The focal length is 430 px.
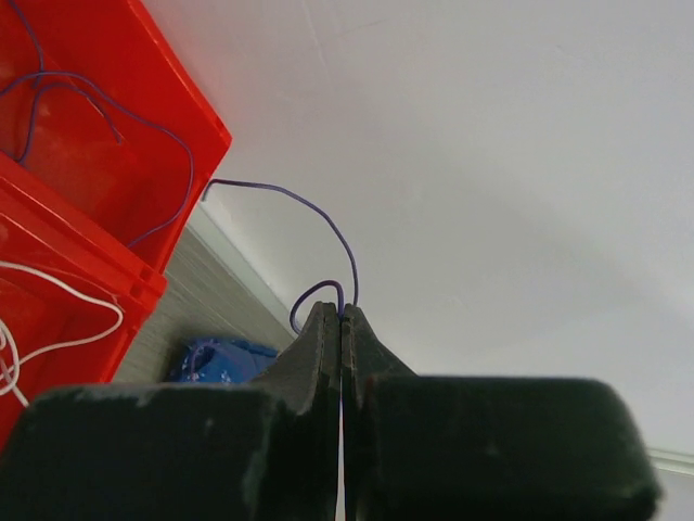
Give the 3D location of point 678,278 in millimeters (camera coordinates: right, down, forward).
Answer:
(269, 13, 343)

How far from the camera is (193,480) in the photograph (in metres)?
0.029

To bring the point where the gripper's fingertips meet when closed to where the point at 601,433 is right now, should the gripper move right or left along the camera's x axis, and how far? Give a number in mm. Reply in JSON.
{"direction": "right", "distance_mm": 22}

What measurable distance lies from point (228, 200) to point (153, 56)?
0.519ft

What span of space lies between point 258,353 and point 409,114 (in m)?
0.299

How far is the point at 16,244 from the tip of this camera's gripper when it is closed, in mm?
140

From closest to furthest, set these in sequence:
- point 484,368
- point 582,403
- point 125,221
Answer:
point 582,403, point 125,221, point 484,368

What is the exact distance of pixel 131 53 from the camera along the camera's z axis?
23.5cm

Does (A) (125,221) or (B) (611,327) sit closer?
(A) (125,221)

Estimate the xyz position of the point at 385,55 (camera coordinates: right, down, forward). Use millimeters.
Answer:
(21, -114, 233)

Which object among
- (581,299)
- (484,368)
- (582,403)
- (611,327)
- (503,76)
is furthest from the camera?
(484,368)

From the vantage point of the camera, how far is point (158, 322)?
338 millimetres

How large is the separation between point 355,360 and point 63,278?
0.173 metres

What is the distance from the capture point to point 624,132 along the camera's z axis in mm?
242

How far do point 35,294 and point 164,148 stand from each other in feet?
0.405

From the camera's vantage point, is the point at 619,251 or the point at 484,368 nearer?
the point at 619,251

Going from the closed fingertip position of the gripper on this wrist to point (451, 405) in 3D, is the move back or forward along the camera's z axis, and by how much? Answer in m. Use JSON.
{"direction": "back", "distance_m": 0.116}

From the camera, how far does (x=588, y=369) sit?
530 mm

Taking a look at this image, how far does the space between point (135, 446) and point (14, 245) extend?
0.193 m

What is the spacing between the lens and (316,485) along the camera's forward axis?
0.063 m

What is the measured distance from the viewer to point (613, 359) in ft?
1.612

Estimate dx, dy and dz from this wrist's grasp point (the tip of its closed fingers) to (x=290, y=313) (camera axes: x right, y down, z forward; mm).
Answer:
(-72, 47, 407)

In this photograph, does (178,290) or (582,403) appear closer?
(582,403)

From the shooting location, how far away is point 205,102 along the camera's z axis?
26.6 cm

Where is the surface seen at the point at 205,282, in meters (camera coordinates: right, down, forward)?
(-0.131, 0.018, 0.391)

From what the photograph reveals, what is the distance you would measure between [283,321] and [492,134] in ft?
1.182

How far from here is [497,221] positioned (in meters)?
0.330
